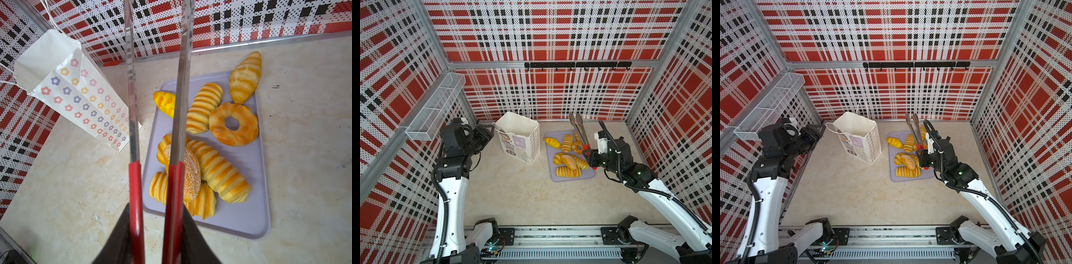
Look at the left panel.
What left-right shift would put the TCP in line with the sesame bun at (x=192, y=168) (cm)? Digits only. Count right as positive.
7.3
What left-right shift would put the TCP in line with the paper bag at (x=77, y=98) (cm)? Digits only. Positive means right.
-15.5
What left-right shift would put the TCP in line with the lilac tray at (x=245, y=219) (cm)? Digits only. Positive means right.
17.2
